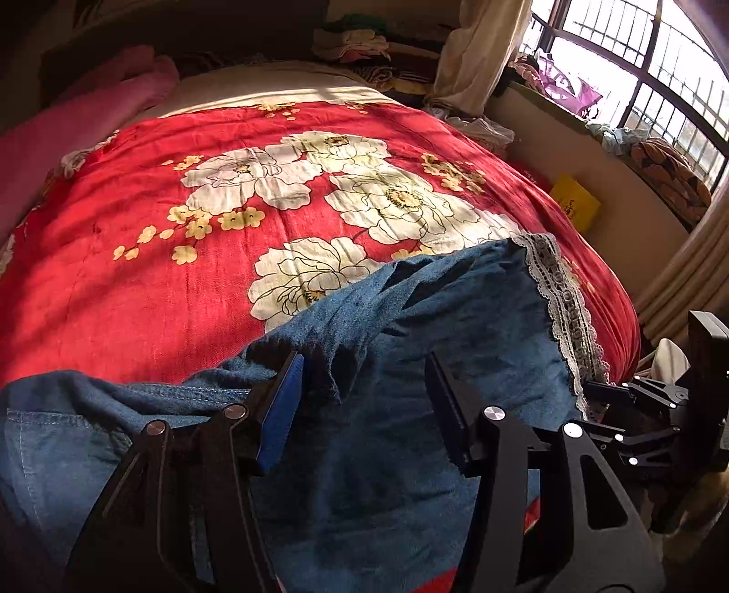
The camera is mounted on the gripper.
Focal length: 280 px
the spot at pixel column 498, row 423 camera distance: 6.7 centimetres.
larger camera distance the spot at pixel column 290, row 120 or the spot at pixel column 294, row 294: The spot at pixel column 290, row 120.
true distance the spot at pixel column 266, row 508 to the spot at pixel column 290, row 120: 53.4 centimetres.
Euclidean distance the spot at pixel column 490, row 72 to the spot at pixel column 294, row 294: 180.6 centimetres.
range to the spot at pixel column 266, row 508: 10.1 centimetres.
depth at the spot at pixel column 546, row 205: 38.7 centimetres.
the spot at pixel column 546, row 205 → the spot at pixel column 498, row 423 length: 45.9 centimetres.
